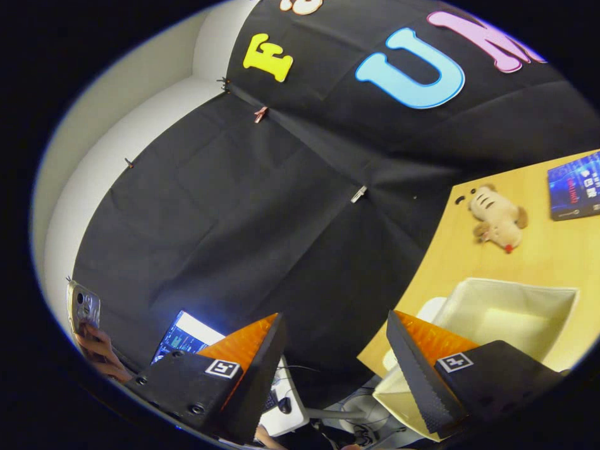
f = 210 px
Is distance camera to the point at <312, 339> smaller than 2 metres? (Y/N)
Y
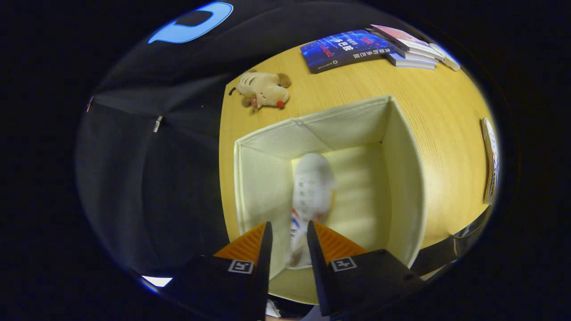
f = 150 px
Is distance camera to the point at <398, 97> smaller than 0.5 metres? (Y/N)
Y
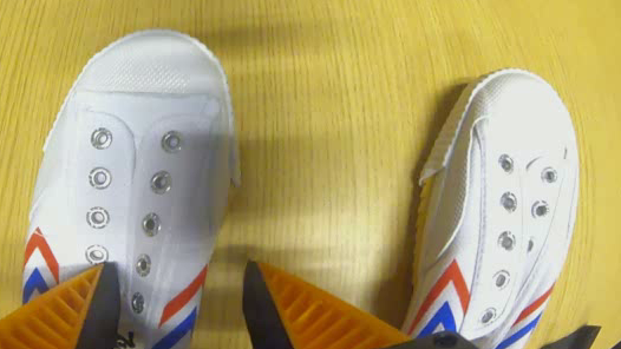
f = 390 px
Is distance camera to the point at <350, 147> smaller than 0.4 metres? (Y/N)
Y
